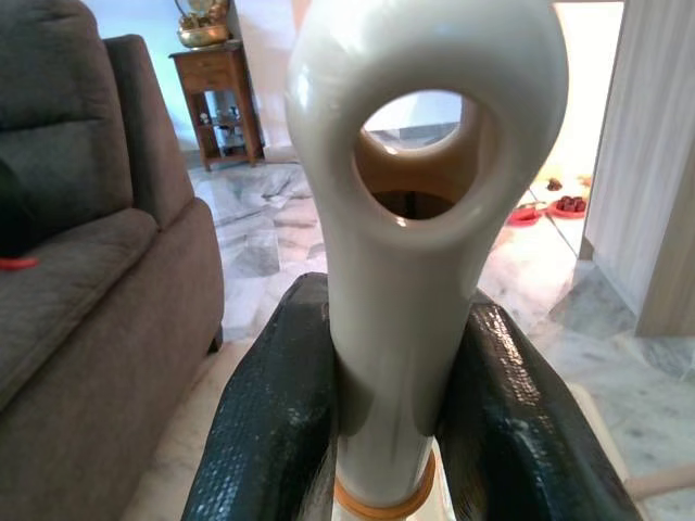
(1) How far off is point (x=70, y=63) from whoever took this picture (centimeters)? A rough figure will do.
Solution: 78 cm
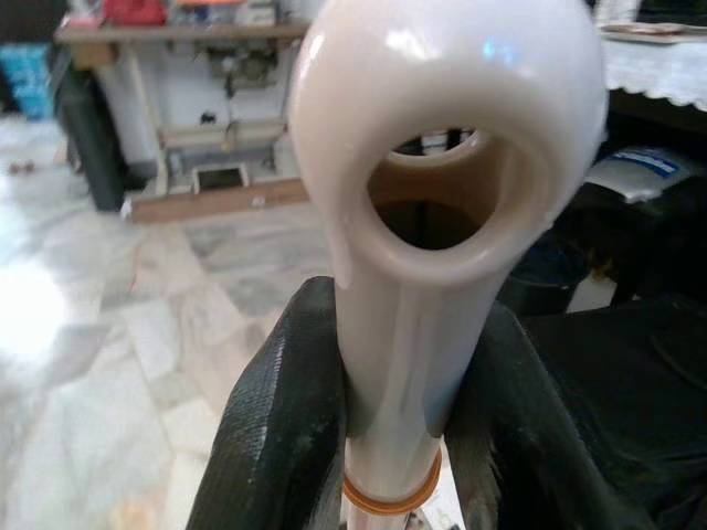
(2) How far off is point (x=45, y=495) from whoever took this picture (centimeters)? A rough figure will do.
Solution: 87 cm
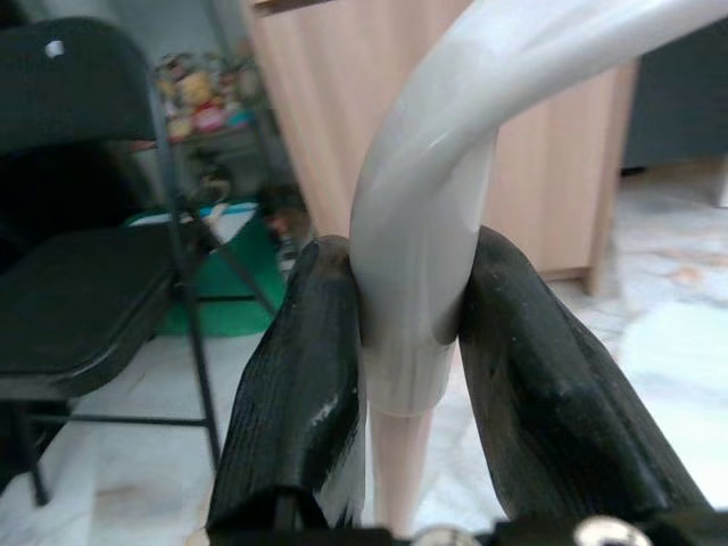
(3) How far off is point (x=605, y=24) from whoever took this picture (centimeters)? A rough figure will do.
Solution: 7 cm
